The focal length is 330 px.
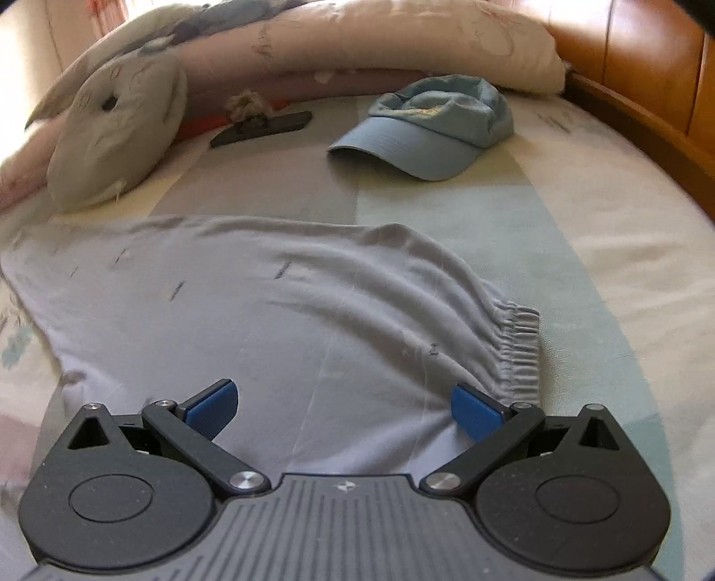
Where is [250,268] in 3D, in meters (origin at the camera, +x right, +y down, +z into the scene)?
(-0.069, -0.028, 0.231)

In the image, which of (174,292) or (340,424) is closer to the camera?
(340,424)

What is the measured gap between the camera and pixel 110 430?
0.212 ft

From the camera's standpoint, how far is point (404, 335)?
0.553 feet

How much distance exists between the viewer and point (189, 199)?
32.8 centimetres

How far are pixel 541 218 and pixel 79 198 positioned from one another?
2.048ft

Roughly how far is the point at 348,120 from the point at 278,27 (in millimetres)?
263

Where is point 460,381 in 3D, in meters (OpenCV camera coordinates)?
(0.052, 0.034, 0.146)

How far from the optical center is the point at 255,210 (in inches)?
11.20

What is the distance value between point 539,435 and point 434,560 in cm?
5.3

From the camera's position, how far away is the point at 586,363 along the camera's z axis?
14.9cm

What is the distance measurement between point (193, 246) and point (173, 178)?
208 millimetres

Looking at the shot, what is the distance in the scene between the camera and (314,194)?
0.950 ft

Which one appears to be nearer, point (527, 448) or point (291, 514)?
point (291, 514)

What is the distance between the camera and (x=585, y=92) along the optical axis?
442mm

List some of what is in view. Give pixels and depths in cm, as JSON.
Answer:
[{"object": "waistband", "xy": [519, 353], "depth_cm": 14.8}]

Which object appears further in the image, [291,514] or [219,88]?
[219,88]

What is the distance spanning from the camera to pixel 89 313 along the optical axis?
23.0 centimetres
